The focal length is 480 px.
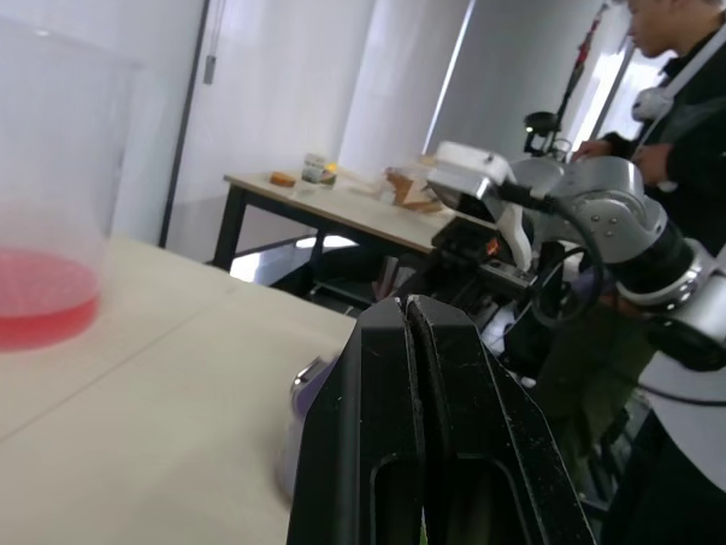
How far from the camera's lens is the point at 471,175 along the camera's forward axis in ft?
0.94

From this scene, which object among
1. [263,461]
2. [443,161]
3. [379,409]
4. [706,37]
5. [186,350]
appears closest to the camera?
[379,409]

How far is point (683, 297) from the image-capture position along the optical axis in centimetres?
33.9

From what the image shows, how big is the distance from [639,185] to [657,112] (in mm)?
804

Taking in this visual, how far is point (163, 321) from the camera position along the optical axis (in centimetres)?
52.0

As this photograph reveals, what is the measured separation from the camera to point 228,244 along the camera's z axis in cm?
125.6

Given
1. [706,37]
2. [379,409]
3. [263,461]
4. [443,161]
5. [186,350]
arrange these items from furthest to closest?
[706,37], [186,350], [263,461], [443,161], [379,409]

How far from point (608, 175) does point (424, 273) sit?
0.14 meters

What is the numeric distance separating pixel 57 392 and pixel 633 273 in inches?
17.77

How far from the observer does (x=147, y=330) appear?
1.625ft

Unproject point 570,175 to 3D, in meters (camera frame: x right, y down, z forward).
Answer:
(0.142, -0.067, 0.325)

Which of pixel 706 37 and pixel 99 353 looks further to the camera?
pixel 706 37

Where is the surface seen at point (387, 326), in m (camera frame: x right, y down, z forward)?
(0.004, 0.009, 0.076)

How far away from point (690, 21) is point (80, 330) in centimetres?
120.6

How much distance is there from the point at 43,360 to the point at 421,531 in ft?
1.48

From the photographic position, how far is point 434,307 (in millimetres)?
81

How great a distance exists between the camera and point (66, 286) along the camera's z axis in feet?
1.40

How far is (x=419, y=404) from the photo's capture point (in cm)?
6.3

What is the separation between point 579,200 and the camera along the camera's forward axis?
31.1 centimetres

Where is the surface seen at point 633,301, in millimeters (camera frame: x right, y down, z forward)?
(206, 22, 358)

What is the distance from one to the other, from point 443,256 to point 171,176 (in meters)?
1.06

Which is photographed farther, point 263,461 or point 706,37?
point 706,37

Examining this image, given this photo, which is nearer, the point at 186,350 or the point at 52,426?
the point at 52,426
